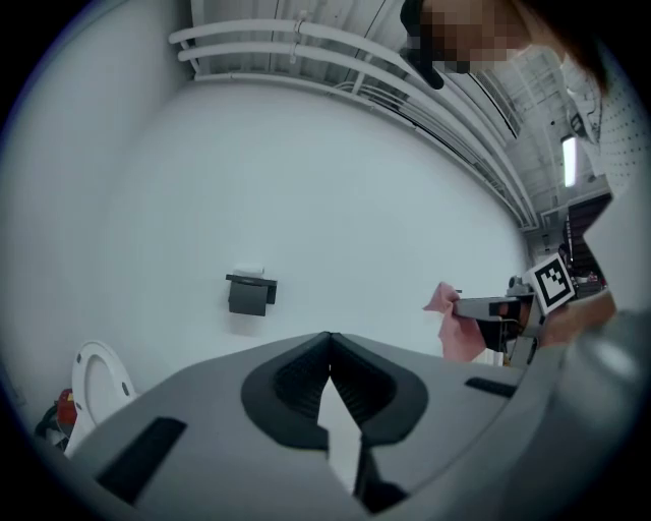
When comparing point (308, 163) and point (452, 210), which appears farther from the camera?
point (452, 210)

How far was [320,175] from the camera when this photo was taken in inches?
29.63

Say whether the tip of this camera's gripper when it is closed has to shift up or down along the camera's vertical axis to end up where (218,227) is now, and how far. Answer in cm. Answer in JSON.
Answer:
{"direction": "up", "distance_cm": 19.1}

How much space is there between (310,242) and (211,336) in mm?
585

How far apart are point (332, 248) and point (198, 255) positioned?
0.586m

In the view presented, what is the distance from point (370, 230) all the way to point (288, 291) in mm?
510

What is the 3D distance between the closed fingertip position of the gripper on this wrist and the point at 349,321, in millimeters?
610

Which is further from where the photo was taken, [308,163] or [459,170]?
[459,170]

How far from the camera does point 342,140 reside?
844 millimetres

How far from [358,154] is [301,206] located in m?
0.555

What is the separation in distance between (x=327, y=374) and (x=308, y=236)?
61.8 cm

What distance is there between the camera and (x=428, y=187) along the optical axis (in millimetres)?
1024

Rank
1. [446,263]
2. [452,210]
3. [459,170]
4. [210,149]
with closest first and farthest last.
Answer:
[210,149] < [446,263] < [452,210] < [459,170]

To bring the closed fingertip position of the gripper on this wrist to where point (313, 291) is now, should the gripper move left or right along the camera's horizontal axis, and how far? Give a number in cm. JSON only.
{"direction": "left", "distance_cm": 6.6}

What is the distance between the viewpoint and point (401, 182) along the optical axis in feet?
3.041

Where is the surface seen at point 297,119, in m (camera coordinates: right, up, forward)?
(-0.193, 0.909, 0.782)

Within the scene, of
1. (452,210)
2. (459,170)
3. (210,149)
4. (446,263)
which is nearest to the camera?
(210,149)

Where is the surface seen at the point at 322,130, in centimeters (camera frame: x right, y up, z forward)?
(-2.8, 83.0, 81.9)

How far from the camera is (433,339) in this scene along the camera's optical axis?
32.15 inches

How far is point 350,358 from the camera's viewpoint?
0.266 ft

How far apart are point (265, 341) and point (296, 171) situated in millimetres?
809

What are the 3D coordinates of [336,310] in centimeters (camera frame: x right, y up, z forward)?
(4.0, -22.9, 65.9)

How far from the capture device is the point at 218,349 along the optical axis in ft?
1.628

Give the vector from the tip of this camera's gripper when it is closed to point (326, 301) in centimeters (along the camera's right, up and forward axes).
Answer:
(-1.3, -13.2, 54.4)

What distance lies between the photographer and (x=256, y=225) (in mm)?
622

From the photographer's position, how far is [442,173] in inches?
45.57
